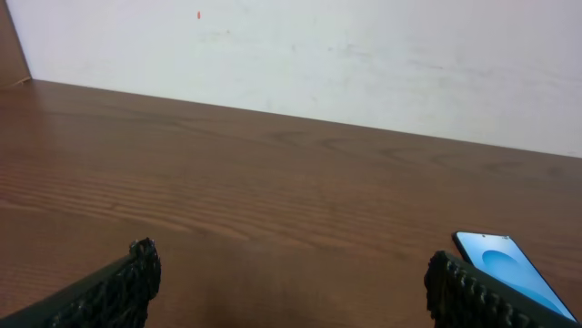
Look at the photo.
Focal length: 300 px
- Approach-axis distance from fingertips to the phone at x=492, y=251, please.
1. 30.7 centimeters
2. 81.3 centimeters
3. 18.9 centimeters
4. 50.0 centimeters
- 3
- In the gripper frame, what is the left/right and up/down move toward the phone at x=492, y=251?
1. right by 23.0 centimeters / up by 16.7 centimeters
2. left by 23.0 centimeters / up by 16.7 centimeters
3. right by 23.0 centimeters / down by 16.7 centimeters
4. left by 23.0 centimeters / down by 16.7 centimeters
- 3
